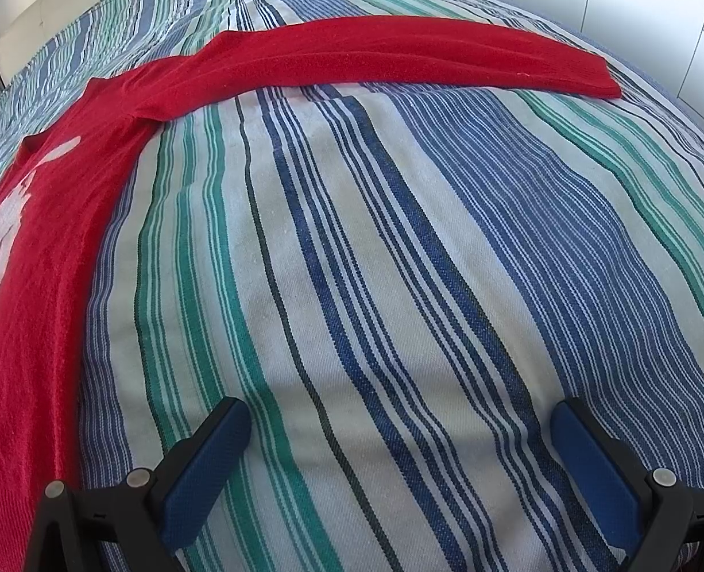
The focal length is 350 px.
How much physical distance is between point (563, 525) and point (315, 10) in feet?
1.342

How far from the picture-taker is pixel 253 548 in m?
0.074

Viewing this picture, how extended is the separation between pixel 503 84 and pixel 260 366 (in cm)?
18.7

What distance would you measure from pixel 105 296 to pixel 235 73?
0.533 ft

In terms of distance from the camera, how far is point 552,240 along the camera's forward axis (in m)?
0.109

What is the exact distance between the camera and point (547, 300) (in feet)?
0.324

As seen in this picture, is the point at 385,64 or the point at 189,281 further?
the point at 385,64

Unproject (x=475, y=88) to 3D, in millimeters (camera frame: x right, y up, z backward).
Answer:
(64, 109, -164)

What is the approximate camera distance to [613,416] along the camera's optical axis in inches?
3.06

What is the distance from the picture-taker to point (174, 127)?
20.1 centimetres

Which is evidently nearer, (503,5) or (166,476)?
(166,476)

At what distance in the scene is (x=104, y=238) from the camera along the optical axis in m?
0.148

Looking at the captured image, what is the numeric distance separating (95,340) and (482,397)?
146 mm

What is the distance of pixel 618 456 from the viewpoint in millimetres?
57

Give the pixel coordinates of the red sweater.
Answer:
(10, 319)

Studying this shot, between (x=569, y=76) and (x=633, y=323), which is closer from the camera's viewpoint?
(x=633, y=323)

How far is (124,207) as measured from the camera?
0.526 feet

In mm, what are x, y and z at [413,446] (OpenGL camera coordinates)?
(15, -41, -84)
